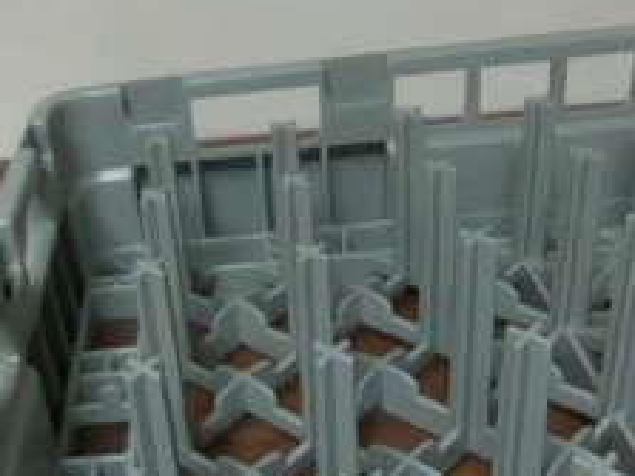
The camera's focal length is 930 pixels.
Prompt: Give the 3D distance separating pixel column 217, row 352 and pixel column 294, row 52. Report lengths in metres. Leave out the unit.
Response: 0.245

Prompt: Camera-to-pixel column 7, row 283 range, in metres? Leave out the unit.
Response: 0.307

Prompt: Report the point-to-point distance between pixel column 582, row 9 and pixel column 7, row 283. Report lengths in metres. Leave out the unit.
Response: 0.412

Prompt: How far is pixel column 368, row 323 from pixel column 417, row 269, in metres? Leave out the unit.
Response: 0.043

Prompt: How far does pixel column 368, row 323 lie from the point of view of this shot, in metres? Leave out the unit.
Response: 0.421

Prompt: Tell me the depth offset from pixel column 277, row 252 to pixel column 582, row 9. Report lengths in metres. Leave out the unit.
Response: 0.160

Prompt: What's the depth of pixel column 417, row 269 in this frame, in metres? Leave out the unit.
Response: 0.449

Prompt: How far off is pixel column 294, row 52 from whoever took this picture, in metres? Leave out the unit.
Response: 0.582

